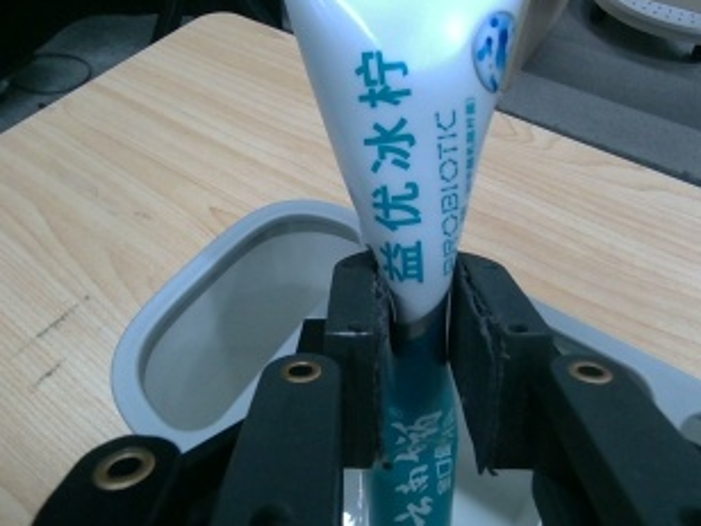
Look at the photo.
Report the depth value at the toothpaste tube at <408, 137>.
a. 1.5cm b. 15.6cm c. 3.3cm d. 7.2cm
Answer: d
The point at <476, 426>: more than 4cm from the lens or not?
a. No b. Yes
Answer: b
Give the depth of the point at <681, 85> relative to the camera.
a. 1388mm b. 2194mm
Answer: a
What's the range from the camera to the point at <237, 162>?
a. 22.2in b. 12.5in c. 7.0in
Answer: b
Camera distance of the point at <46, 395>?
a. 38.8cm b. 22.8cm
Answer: b
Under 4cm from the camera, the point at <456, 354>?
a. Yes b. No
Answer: b
